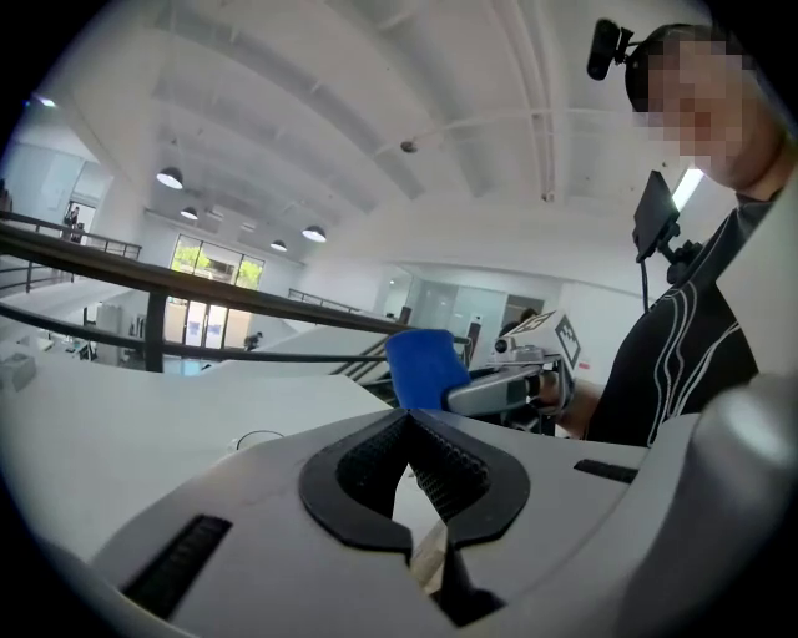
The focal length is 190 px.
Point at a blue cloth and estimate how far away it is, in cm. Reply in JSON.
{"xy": [425, 366], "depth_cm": 14.8}
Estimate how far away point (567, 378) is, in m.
0.16
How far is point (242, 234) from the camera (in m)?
4.54
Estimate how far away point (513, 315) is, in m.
4.45
